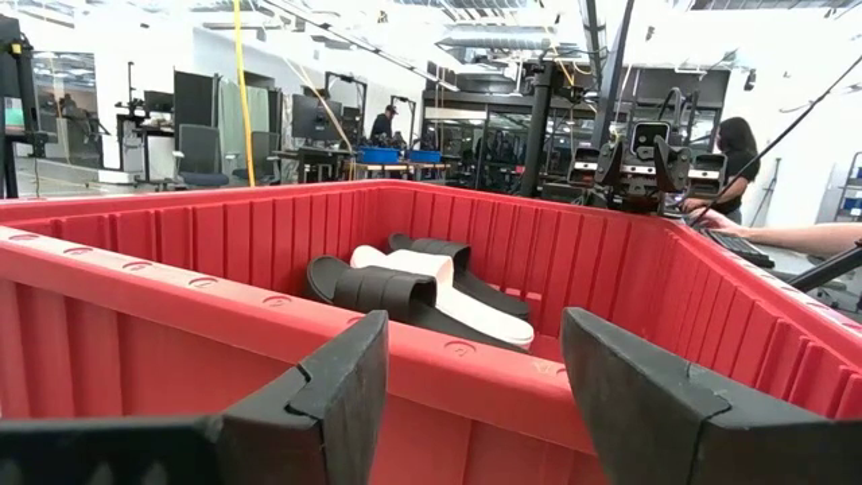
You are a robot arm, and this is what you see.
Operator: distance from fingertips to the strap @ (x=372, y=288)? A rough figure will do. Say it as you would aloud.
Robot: thirty-one centimetres
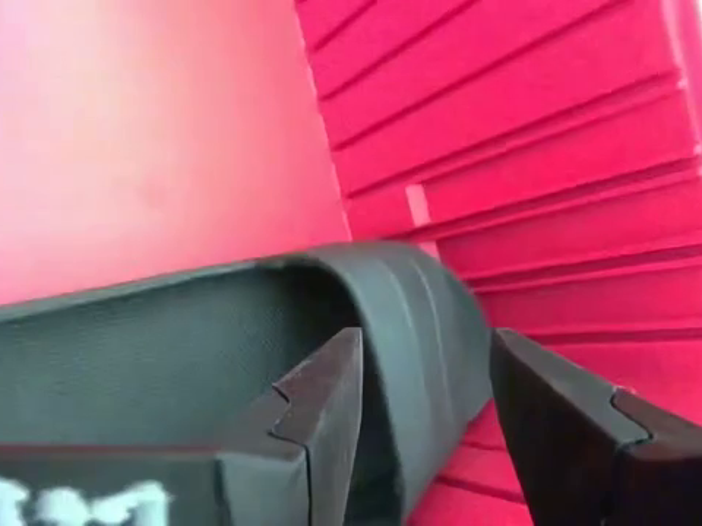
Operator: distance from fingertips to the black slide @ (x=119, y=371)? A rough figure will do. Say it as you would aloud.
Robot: ten centimetres
